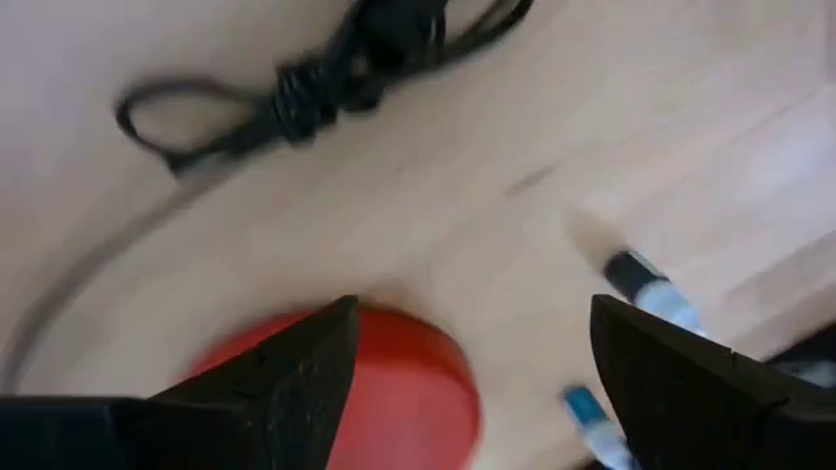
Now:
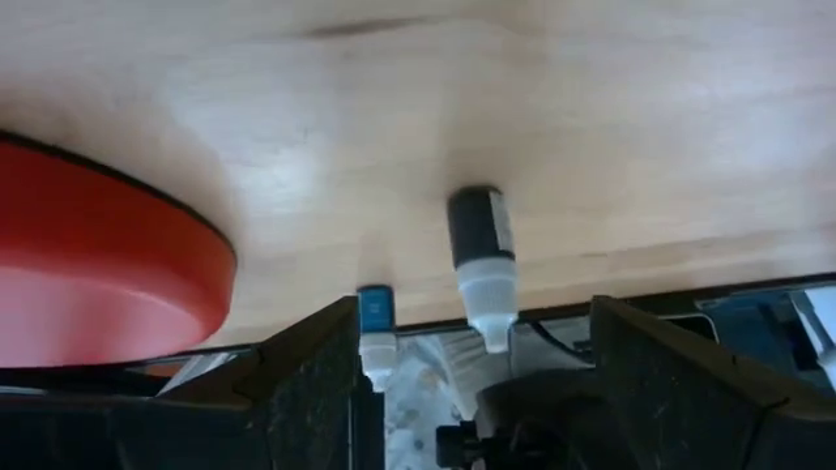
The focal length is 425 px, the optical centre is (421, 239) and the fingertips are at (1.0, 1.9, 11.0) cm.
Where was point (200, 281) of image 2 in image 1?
[447, 366]
